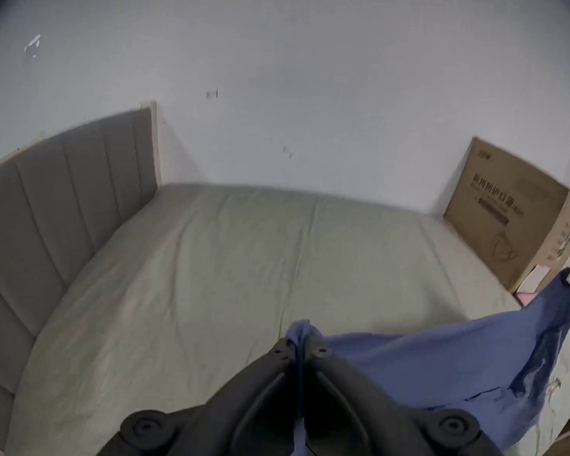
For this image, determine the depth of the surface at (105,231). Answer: Approximately 53.9 centimetres.
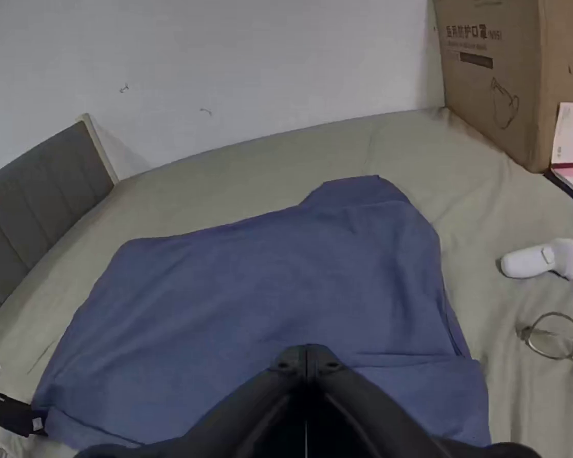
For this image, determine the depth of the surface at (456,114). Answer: Approximately 86.4 centimetres.
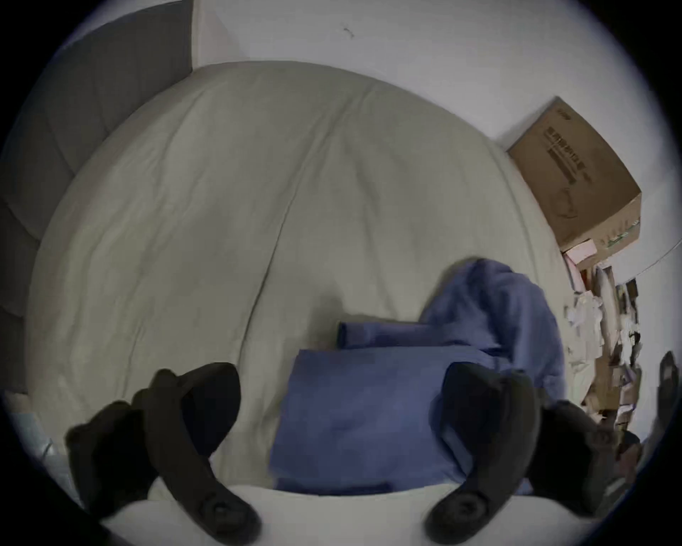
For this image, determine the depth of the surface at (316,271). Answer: Approximately 17.9 centimetres.
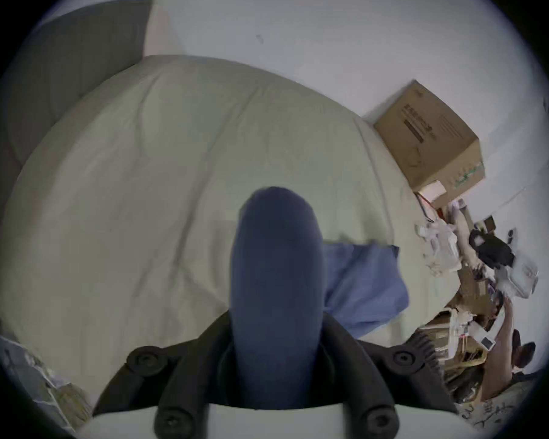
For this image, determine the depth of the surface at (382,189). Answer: Approximately 50.9 centimetres.
